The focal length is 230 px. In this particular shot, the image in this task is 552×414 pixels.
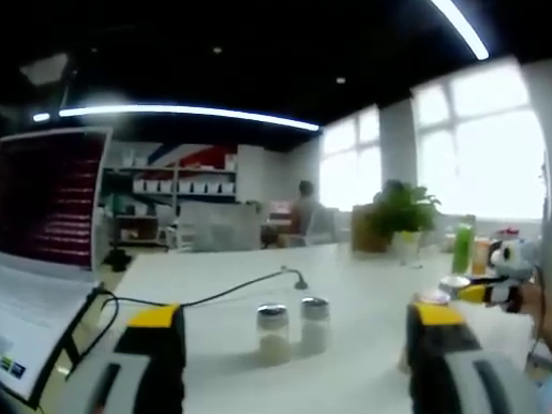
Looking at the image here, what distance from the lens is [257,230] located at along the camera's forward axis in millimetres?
1608

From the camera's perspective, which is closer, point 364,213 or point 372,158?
point 364,213

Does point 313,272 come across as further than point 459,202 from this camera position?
No

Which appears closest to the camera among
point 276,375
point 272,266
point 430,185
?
point 276,375

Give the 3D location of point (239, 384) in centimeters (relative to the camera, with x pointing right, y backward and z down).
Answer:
(-5.5, -22.5, 23.3)

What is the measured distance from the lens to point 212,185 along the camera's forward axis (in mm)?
4965

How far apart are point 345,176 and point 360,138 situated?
72.9 cm

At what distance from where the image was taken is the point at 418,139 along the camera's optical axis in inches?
94.77

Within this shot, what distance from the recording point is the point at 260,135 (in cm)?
554.1

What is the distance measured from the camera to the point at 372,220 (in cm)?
110.2

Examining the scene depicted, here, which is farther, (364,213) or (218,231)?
(218,231)

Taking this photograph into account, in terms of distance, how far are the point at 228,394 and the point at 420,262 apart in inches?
36.89

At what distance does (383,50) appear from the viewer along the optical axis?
6.363 ft

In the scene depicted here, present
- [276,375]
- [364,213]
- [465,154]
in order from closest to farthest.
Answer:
[276,375] → [364,213] → [465,154]

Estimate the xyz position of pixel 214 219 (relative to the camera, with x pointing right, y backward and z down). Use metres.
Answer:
(-0.445, -1.587, 0.088)

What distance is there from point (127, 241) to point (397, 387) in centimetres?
537.2

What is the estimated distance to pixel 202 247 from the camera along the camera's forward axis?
5.012 feet

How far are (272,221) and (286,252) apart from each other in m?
2.211

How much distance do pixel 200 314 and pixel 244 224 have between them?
118.6 centimetres

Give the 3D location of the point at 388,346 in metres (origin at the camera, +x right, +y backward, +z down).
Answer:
(0.183, -0.287, 0.237)

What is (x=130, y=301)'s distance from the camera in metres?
0.430

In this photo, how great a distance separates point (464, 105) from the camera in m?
1.701

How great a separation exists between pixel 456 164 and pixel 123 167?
5.974 meters
